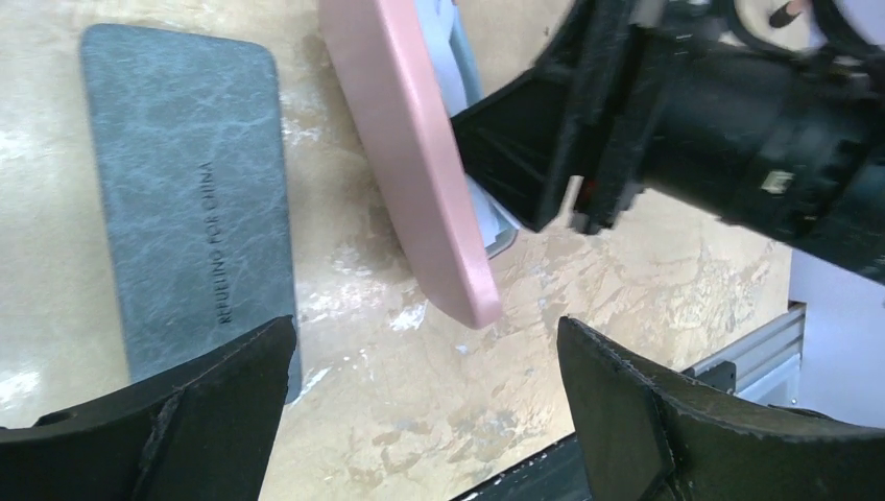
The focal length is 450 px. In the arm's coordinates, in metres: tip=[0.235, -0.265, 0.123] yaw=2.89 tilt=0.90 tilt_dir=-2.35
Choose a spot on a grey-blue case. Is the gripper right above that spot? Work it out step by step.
Grey-blue case: pixel (183, 93)
Going straight down, the gripper lands at: (320, 280)
Error right in the picture ≈ -0.063 m
Error up in the picture ≈ 0.082 m
Picture right, in the arm's axes = (cos(yaw), sin(yaw)) = (cos(2.89), sin(2.89)) = (-0.969, 0.249)
Picture up, in the arm's axes = (-sin(yaw), cos(yaw)) = (-0.249, -0.969)
Move = error right × picture right + error up × picture up = -0.063 × (-0.969, 0.249) + 0.082 × (-0.249, -0.969) = (0.041, -0.095) m
Goal = tip + move = (0.235, -0.265) + (0.041, -0.095) = (0.276, -0.360) m
Length of the move = √(0.041² + (-0.095)²) = 0.103 m
Lined up (within 0.02 m)? 0.103 ≥ 0.02, so no
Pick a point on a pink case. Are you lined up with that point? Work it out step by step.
Pink case: pixel (369, 28)
Going straight down, the gripper lands at: (320, 280)
Error right in the picture ≈ -0.003 m
Error up in the picture ≈ 0.107 m
Picture right, in the arm's axes = (cos(yaw), sin(yaw)) = (cos(2.89), sin(2.89)) = (-0.969, 0.249)
Picture up, in the arm's axes = (-sin(yaw), cos(yaw)) = (-0.249, -0.969)
Move = error right × picture right + error up × picture up = -0.003 × (-0.969, 0.249) + 0.107 × (-0.249, -0.969) = (-0.024, -0.104) m
Goal = tip + move = (0.235, -0.265) + (-0.024, -0.104) = (0.211, -0.369) m
Length of the move = √((-0.024)² + (-0.104)²) = 0.107 m
Lined up (within 0.02 m)? 0.107 ≥ 0.02, so no
